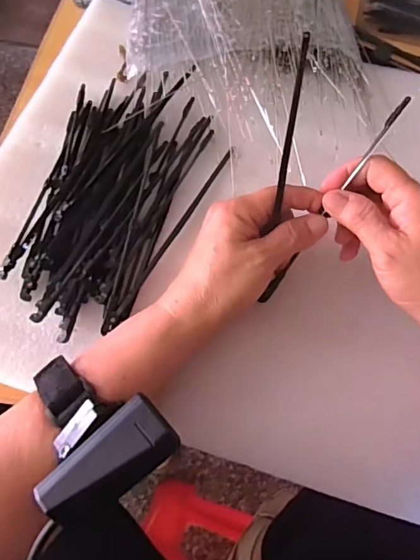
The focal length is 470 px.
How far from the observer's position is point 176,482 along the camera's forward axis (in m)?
1.009

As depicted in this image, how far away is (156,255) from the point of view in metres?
0.375

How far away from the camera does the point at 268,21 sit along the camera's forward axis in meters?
0.398

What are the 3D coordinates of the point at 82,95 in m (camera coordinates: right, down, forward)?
(-0.115, -0.168, 0.420)

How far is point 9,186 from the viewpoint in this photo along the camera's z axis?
0.401m

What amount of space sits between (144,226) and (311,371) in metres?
0.171

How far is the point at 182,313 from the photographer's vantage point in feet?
0.998

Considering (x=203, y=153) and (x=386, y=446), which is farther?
(x=203, y=153)

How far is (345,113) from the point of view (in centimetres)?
39.0

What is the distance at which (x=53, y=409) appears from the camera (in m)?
0.291

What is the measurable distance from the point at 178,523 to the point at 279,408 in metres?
0.510

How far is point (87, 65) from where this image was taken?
1.449 ft

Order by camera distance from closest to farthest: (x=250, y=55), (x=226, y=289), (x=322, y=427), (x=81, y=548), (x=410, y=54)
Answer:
(x=226, y=289)
(x=322, y=427)
(x=250, y=55)
(x=410, y=54)
(x=81, y=548)

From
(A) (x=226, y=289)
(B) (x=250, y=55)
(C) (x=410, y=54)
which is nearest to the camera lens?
(A) (x=226, y=289)

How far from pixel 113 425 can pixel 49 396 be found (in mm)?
52

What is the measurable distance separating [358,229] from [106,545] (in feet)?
1.476

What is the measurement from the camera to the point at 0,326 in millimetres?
368

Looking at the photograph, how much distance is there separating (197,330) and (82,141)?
0.210 meters

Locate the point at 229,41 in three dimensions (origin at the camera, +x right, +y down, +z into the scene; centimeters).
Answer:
(1.7, -21.4, 39.9)

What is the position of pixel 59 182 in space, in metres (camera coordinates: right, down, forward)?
(-0.123, -0.081, 0.390)

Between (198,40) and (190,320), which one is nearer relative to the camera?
(190,320)

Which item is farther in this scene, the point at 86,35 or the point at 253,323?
the point at 86,35

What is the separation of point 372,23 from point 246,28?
0.495 feet
